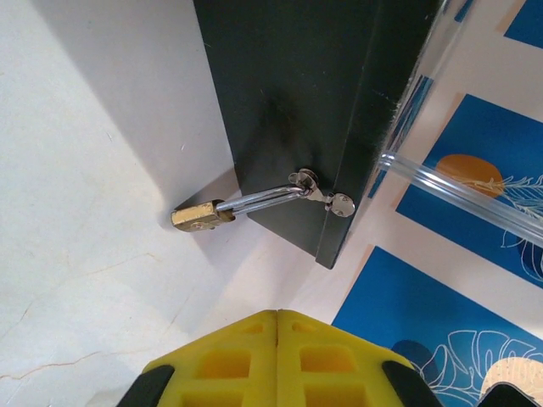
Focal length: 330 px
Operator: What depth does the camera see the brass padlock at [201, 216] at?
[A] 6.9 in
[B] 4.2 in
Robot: A
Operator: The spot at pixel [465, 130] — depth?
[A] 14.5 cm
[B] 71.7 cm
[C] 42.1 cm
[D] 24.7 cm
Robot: B
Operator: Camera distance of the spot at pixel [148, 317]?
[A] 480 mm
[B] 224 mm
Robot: B
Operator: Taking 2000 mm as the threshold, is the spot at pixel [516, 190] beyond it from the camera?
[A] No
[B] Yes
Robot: A
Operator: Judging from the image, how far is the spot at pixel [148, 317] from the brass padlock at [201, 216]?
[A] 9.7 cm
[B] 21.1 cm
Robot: A
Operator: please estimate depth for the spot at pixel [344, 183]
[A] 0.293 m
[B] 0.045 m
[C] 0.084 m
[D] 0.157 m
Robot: D
